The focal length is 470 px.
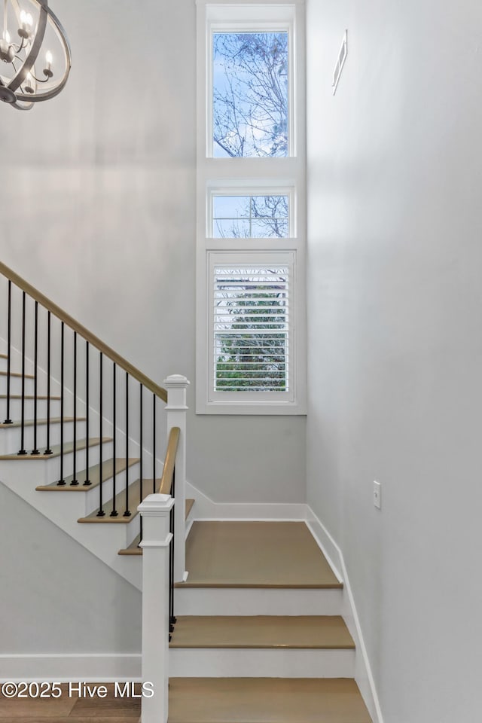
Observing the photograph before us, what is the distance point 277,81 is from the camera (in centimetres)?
429

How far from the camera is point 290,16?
4211 mm

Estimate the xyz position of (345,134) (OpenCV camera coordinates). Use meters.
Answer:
(0.58, -1.27, 2.65)

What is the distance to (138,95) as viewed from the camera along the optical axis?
4.09 meters

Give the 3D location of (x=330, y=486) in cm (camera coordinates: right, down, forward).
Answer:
(57, 79, 302)

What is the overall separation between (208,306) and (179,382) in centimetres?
145

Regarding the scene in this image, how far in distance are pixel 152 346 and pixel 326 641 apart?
2.56 m

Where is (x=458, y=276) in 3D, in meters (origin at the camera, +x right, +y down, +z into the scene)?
(0.59, -0.23, 1.28)

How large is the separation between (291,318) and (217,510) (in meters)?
1.74

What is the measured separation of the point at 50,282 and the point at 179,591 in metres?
2.73

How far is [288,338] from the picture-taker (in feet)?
13.3

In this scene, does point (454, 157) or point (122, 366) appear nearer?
point (454, 157)

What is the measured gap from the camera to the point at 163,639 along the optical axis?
206cm

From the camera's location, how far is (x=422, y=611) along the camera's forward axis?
4.99 feet

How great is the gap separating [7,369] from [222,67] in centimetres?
326

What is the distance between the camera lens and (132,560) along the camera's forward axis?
2717 millimetres

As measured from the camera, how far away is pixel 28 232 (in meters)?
4.07

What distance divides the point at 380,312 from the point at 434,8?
3.36 feet

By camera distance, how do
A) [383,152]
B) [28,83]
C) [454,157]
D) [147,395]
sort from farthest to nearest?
1. [147,395]
2. [28,83]
3. [383,152]
4. [454,157]

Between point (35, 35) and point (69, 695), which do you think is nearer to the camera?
point (35, 35)

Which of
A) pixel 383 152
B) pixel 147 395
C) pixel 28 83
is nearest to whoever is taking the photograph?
pixel 383 152

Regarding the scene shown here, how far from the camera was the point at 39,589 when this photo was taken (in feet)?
9.04

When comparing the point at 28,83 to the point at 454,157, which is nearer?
the point at 454,157
